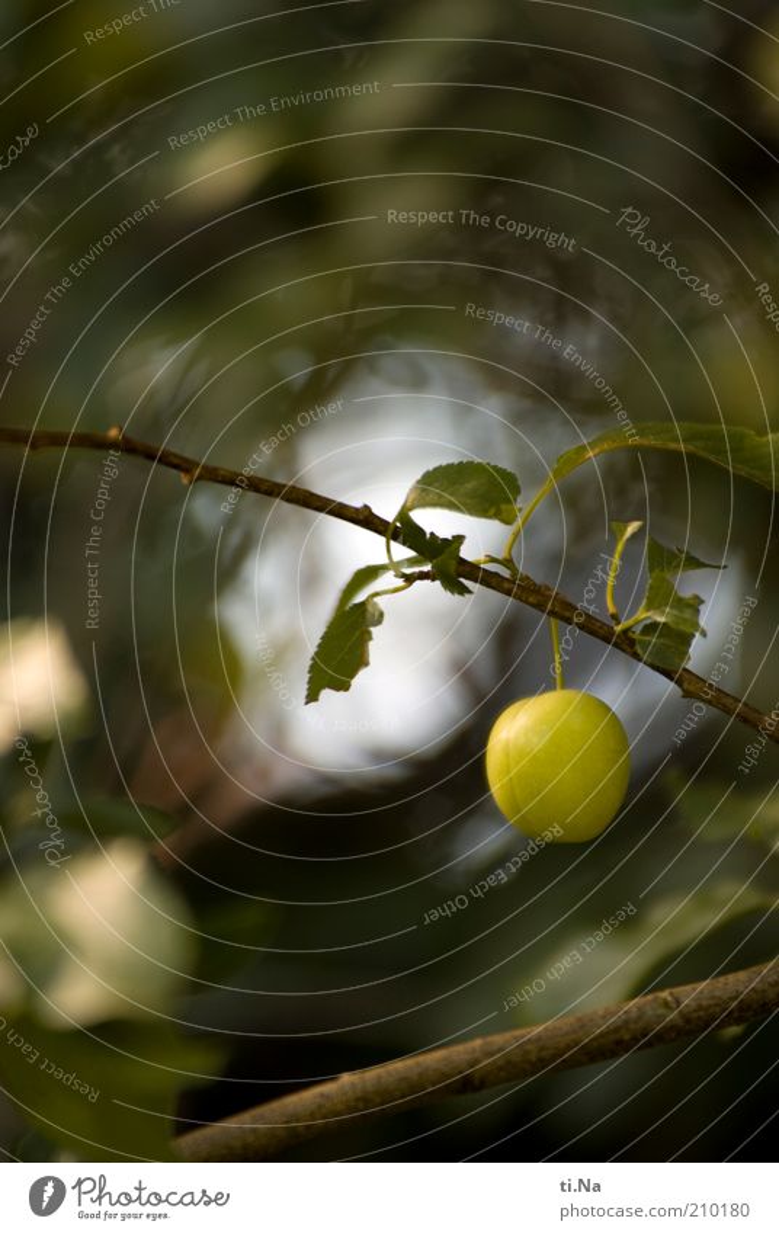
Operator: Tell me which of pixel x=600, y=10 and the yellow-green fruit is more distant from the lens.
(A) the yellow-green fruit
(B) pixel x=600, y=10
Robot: B
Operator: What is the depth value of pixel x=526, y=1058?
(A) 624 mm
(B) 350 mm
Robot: B
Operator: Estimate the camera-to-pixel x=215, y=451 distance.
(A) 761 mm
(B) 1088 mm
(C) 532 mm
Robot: C
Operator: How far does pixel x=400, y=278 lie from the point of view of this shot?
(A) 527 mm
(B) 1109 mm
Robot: A
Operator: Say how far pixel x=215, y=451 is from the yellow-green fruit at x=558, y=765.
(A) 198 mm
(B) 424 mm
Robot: A
